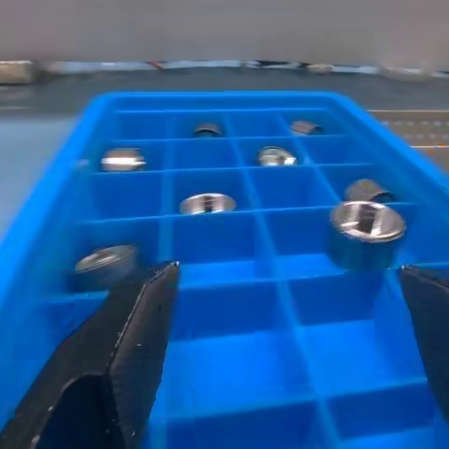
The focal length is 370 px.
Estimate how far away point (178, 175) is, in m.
0.24
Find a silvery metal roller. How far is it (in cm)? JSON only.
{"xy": [368, 229], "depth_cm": 17.8}
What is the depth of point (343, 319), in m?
0.18
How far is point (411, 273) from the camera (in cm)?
9.6
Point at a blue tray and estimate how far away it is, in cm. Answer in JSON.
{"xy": [293, 353], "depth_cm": 14.6}
